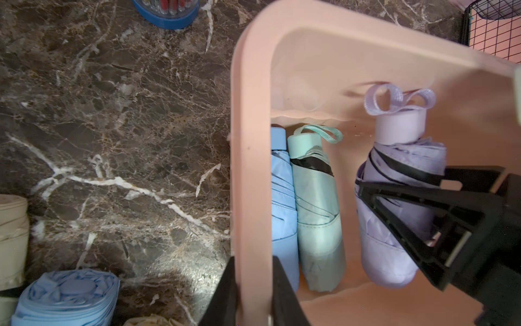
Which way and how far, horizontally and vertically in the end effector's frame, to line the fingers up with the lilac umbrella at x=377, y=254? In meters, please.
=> Go 0.103m to the right and 0.045m down.
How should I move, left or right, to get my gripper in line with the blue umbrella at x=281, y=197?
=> I'm going with right.
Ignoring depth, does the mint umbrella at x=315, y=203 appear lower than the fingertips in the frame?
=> No.
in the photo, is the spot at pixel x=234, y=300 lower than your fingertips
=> Yes.
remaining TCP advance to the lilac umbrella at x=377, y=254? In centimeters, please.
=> Around 4.1cm to go.
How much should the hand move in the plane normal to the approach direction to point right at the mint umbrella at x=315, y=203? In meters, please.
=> It's 0.058m to the right and 0.023m down in the gripper's frame.
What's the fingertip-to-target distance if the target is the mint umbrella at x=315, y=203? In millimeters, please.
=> That's about 100mm.
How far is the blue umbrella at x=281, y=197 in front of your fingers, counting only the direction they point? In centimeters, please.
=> Close to 7.6cm.
